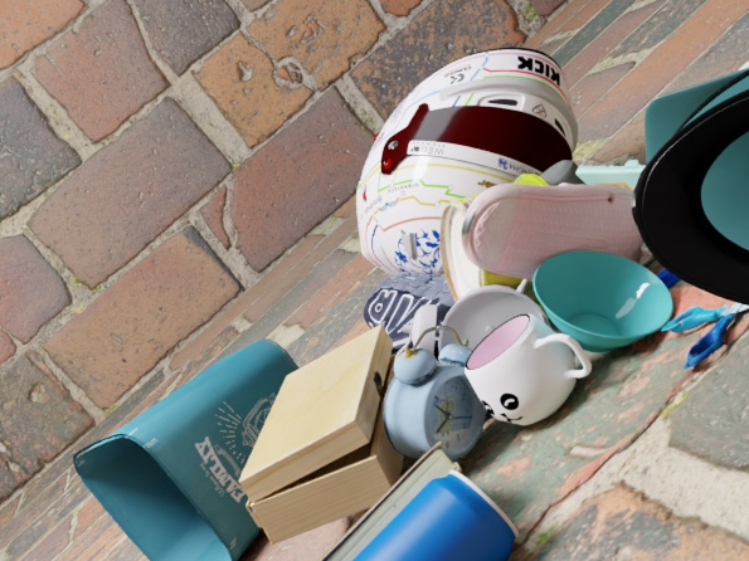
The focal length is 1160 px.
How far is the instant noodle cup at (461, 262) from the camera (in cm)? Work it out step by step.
Edge pixels: (521, 174), (521, 292)
Actual size across the line of sight: about 11.8 cm
Size in the image = 292 - 174 = 118 px
Distance from the camera = focal length * actual size / size in the image = 1160 * 11.8 / 118 = 116.0 cm
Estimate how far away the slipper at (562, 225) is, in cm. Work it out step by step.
Edge pixels: (463, 240), (643, 240)
Actual size across the line of sight: about 16.3 cm
Size in the image = 643 - 463 = 180 px
Distance from the camera = focal length * actual size / size in the image = 1160 * 16.3 / 180 = 105.0 cm
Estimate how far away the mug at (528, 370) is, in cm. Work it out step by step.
Edge pixels: (494, 418), (573, 339)
Actual size across the line of sight: about 9.5 cm
Size in the image = sqrt((573 - 494)^2 + (418 - 339)^2) = 112 px
Distance from the camera = focal length * actual size / size in the image = 1160 * 9.5 / 112 = 98.4 cm
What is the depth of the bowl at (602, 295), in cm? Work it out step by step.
Edge pixels: (536, 299), (672, 299)
Actual size across the line of sight: about 11.8 cm
Size in the image = 672 - 536 = 136 px
Distance from the camera = focal length * actual size / size in the image = 1160 * 11.8 / 136 = 100.6 cm
